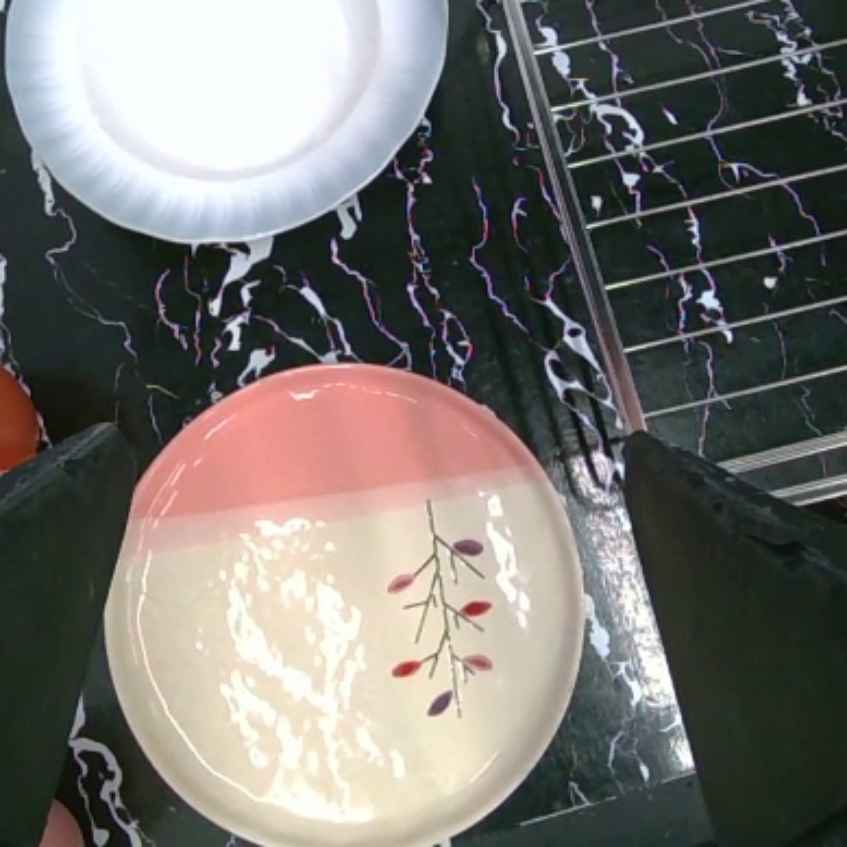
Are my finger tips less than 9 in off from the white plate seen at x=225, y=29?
No.
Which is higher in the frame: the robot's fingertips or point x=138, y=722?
The robot's fingertips.
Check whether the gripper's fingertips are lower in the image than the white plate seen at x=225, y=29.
Yes.
